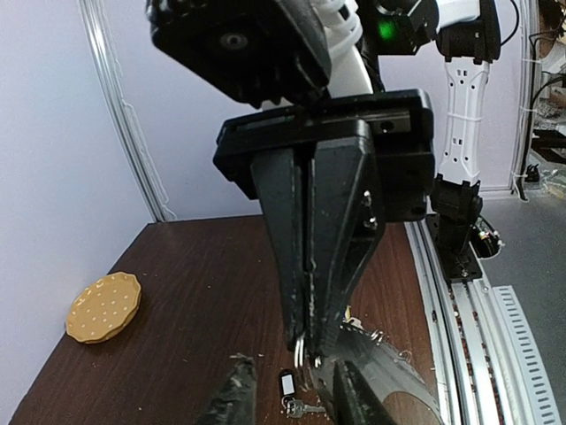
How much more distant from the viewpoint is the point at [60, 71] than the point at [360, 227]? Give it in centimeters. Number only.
35.9
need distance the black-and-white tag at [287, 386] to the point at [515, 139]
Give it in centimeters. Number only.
71.7
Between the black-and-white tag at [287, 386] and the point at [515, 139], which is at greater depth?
point at [515, 139]
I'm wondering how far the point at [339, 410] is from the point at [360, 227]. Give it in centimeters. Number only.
8.2
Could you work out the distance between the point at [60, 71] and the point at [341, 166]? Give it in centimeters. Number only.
75.6
